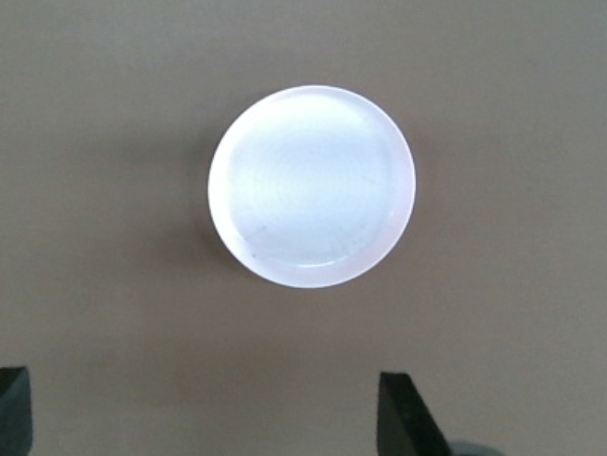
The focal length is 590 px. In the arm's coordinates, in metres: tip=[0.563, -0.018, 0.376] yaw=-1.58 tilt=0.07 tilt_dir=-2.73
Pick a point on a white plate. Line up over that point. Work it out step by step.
White plate: pixel (311, 184)
Going straight down, the gripper lands at: (220, 165)
Gap right in the image: about 0.082 m
Gap up in the image: about -0.020 m
Image right, in the arm's axes = (cos(yaw), sin(yaw)) = (cos(-1.58), sin(-1.58)) = (-0.009, -1.000)
Image up, in the arm's axes = (-sin(yaw), cos(yaw)) = (1.000, -0.009)
Move = gap right * image right + gap up * image up = 0.082 * (-0.009, -1.000) + (-0.020) * (1.000, -0.009) = (-0.021, -0.082) m
Target = tip + move = (0.563, -0.018) + (-0.021, -0.082) = (0.542, -0.100) m
Length of the move = sqrt((-0.021)^2 + (-0.082)^2) = 0.085 m
Lined up before moving (within 0.02 m)? 0.085 >= 0.02, so no
